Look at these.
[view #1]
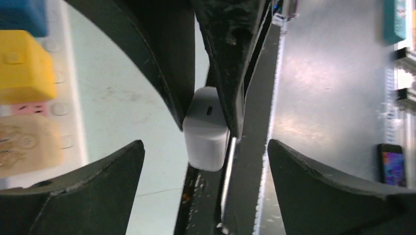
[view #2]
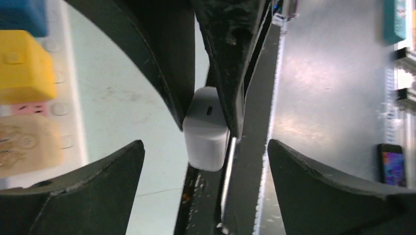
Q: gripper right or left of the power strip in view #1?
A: Right.
